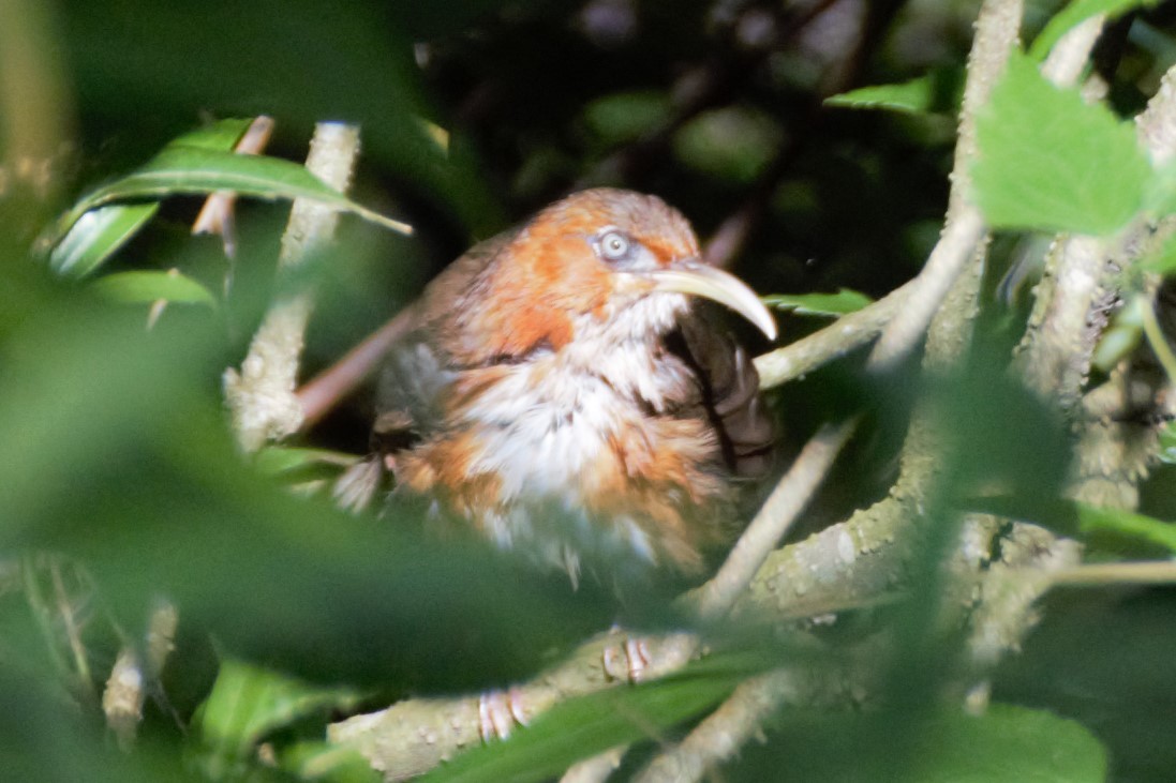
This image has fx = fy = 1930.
Operator: need width of the bird perched on branch at [579, 389]
Measure in millimeters. Digits only.
Robot: 91
